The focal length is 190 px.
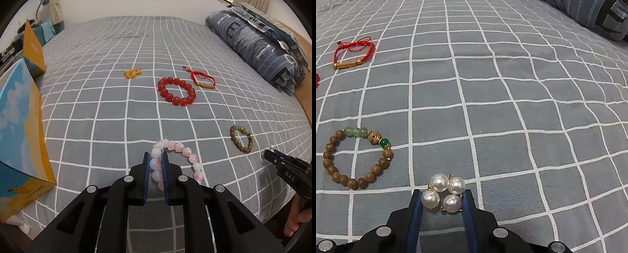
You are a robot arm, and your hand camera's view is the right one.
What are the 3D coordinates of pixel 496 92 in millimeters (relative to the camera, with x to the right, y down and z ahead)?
(25, -35, 193)

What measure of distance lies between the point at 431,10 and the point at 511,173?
0.34 m

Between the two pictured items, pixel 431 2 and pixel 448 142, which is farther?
pixel 431 2

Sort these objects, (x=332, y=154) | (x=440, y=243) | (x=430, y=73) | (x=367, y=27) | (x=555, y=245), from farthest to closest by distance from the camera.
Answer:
(x=367, y=27) > (x=430, y=73) > (x=332, y=154) > (x=440, y=243) > (x=555, y=245)

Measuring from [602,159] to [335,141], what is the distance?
25.3 cm

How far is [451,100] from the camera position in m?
0.18

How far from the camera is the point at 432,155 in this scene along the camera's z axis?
0.14 m

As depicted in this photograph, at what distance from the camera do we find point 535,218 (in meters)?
0.12

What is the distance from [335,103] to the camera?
0.532 ft

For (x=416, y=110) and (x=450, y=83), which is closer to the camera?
(x=416, y=110)

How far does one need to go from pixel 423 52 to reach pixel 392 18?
154mm

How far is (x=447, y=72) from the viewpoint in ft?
0.66

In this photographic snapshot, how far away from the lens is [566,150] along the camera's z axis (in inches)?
6.44

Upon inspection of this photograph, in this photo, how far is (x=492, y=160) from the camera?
5.78 inches

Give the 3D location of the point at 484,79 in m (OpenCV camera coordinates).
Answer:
(0.014, -0.051, 0.202)

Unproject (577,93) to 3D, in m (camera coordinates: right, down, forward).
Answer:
(0.131, -0.044, 0.210)

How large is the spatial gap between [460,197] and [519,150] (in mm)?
65

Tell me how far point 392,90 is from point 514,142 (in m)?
0.13

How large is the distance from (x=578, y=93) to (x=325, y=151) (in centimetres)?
27.6

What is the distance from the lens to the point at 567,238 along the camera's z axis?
116mm

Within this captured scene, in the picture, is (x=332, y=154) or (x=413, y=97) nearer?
(x=332, y=154)

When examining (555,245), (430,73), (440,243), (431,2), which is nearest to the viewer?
(555,245)

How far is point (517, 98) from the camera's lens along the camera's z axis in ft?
0.62
